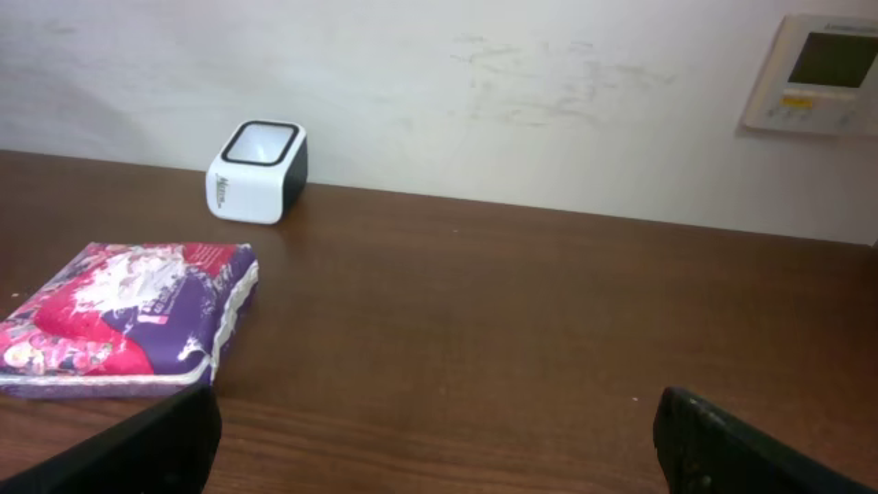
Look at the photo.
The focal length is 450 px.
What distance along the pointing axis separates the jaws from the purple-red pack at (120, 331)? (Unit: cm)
15.3 centimetres in the pointing direction.
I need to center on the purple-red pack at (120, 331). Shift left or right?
Left, judging by the image.
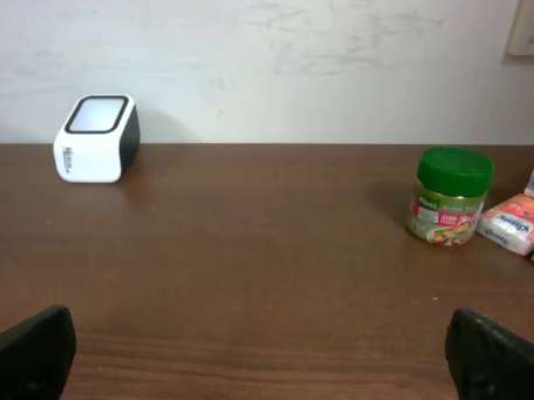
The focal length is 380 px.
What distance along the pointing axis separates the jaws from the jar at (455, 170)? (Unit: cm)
25.5 centimetres in the pointing direction.
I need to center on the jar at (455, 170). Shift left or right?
Right, judging by the image.
